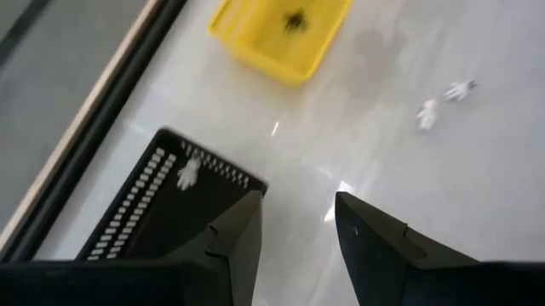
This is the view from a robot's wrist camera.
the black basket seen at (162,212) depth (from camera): 11.2in
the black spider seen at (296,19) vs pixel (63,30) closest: The black spider seen at (296,19)
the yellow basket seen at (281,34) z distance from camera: 12.9in
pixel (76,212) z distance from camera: 11.4in
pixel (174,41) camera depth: 12.8in
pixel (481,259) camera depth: 11.5in
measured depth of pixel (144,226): 11.1in
